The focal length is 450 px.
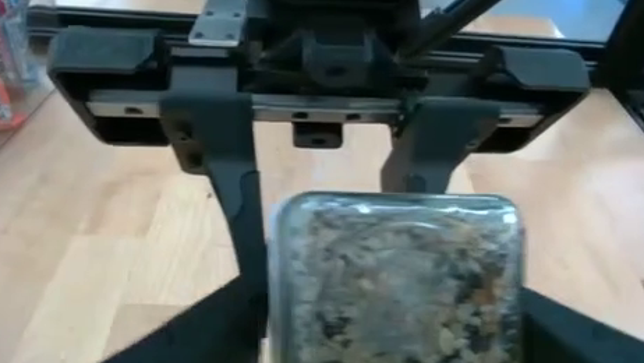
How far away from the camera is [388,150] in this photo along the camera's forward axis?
38.0 centimetres

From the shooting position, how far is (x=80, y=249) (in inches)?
11.15

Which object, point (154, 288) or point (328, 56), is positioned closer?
point (328, 56)

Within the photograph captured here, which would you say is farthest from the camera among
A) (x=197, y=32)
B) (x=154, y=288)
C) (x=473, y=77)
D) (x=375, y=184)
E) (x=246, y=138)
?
(x=197, y=32)

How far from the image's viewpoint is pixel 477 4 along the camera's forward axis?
1.408ft

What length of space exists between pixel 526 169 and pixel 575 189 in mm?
39

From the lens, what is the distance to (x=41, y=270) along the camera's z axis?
0.270 metres

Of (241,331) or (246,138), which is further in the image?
(246,138)

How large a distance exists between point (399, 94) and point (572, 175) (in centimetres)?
27.1

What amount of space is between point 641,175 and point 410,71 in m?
0.320

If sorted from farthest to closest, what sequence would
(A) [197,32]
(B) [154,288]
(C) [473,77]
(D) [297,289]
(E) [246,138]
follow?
(A) [197,32] > (B) [154,288] > (C) [473,77] > (E) [246,138] > (D) [297,289]

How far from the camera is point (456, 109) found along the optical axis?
0.144 meters

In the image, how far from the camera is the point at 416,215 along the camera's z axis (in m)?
0.076

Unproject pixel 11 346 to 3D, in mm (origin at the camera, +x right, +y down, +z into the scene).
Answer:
(-165, 88, 233)

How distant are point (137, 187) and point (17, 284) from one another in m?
0.098

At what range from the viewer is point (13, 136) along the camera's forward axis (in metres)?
0.360

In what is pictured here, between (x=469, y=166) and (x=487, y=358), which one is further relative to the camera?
(x=469, y=166)

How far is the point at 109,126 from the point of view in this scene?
0.175 metres

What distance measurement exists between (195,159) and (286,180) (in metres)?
0.181

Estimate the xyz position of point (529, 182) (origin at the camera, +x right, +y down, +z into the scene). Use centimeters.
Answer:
(16.4, 0.1, 36.0)

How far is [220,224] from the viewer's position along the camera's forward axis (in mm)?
307

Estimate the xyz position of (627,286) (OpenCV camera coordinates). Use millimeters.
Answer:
(198, 68, 289)
